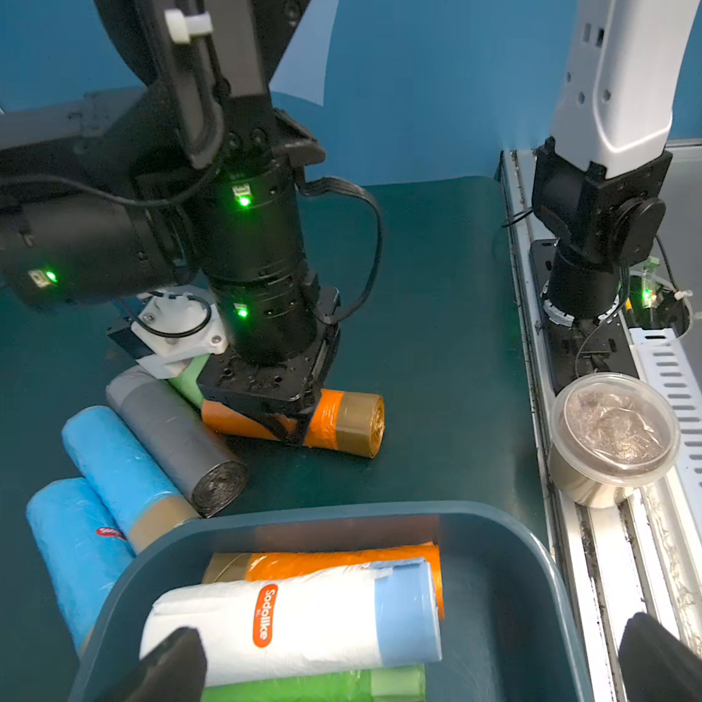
The storage box near 544,573 lies to the gripper's right.
Measured along the approach axis, the fingertips are short of the storage box near 544,573 by 87 mm.
